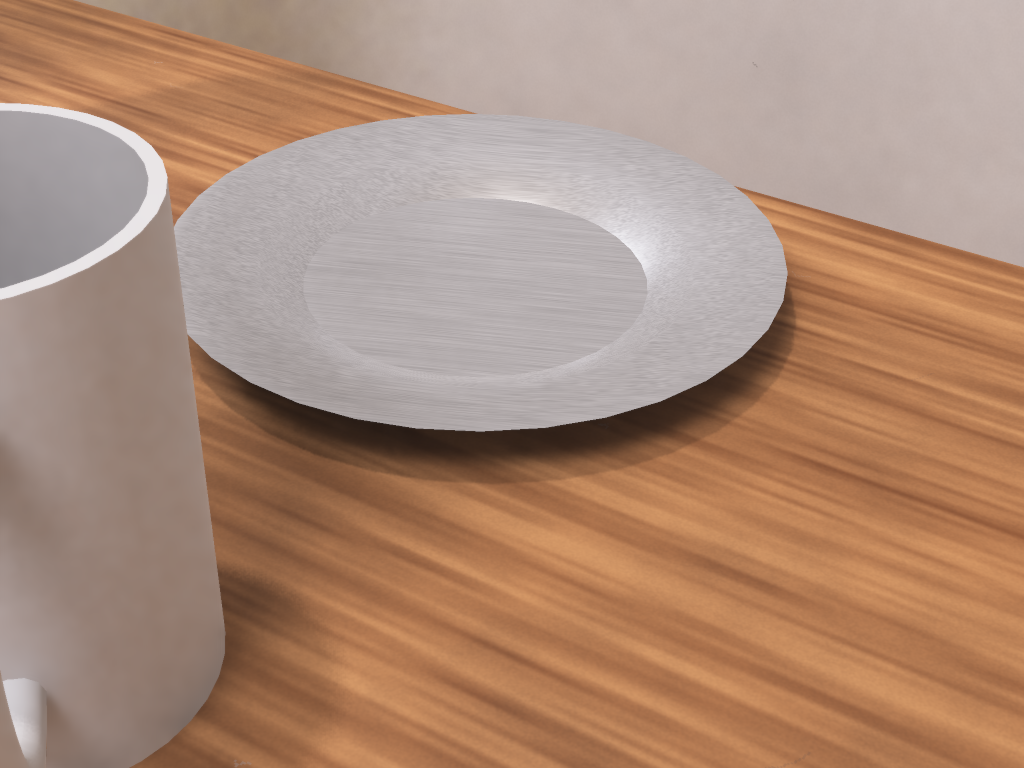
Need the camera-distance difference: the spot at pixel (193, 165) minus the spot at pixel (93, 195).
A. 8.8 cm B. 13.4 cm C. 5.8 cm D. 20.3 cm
D.
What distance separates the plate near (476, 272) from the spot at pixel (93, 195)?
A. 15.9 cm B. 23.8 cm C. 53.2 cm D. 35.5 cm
A.
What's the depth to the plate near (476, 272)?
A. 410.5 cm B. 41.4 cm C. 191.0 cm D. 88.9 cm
B.
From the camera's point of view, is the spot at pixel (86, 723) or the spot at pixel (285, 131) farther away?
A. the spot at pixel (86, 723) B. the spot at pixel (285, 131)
B.
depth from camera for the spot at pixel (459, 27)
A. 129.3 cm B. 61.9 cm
B.
